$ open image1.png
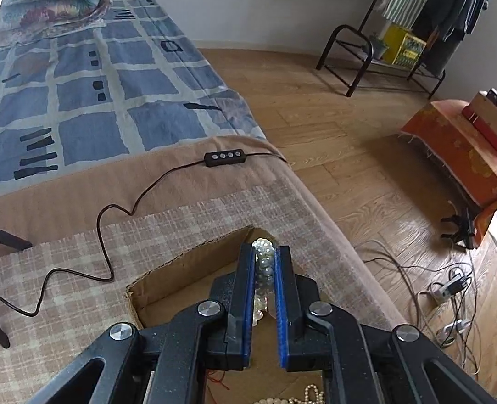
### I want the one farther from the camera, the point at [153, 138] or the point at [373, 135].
point at [373, 135]

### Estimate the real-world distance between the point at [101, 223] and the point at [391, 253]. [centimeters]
89.5

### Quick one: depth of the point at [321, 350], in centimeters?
6.5

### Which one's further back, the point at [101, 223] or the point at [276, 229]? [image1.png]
point at [276, 229]

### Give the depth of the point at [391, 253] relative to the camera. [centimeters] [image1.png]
88.6

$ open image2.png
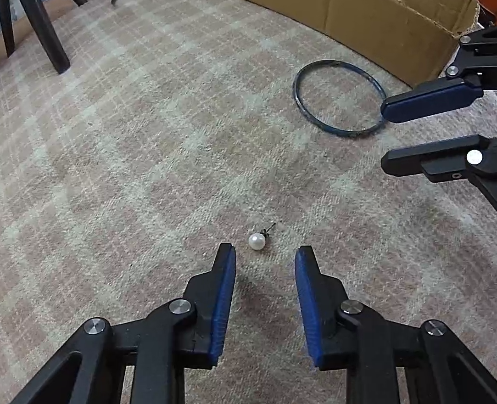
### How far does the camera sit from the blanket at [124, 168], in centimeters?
15.9

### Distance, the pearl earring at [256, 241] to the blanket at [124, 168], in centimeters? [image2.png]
9.0

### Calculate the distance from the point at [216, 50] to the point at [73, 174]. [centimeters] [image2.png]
14.0

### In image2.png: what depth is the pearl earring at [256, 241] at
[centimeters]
14.1

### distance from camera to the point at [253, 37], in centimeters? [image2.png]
20.3

